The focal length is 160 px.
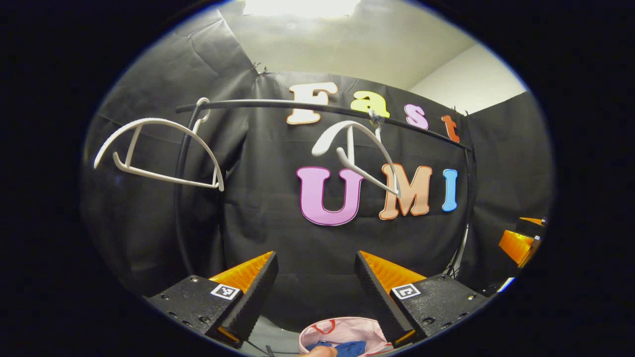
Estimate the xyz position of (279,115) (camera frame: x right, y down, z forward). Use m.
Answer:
(-0.180, -0.361, 0.694)

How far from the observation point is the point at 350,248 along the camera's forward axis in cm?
64.2

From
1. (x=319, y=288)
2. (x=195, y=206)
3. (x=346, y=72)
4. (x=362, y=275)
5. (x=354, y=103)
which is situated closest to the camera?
(x=362, y=275)

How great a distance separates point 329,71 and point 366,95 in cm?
124.1

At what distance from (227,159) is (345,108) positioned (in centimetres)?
51.2

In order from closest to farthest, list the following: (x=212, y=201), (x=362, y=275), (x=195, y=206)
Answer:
(x=362, y=275), (x=195, y=206), (x=212, y=201)

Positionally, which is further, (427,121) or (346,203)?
(427,121)

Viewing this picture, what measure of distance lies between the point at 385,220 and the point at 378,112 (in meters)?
0.634

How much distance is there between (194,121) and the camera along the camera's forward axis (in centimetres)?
21.1

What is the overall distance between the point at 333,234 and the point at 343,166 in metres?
0.339

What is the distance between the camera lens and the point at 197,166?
41.0 cm

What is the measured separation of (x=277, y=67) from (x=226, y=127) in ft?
4.978

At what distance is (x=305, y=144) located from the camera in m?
0.687

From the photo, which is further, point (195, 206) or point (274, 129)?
point (274, 129)

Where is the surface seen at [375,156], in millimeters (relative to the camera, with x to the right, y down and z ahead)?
(278, -131, 702)

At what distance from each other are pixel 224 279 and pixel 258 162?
2.060 ft

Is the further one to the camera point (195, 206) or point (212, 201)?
point (212, 201)

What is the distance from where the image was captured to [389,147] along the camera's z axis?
0.715 meters

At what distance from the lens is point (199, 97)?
0.364 m

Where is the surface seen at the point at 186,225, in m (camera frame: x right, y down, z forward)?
(-0.412, 0.159, 0.356)

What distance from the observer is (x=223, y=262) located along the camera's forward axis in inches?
19.89

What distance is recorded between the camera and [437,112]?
0.821 meters

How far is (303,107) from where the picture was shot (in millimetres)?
266
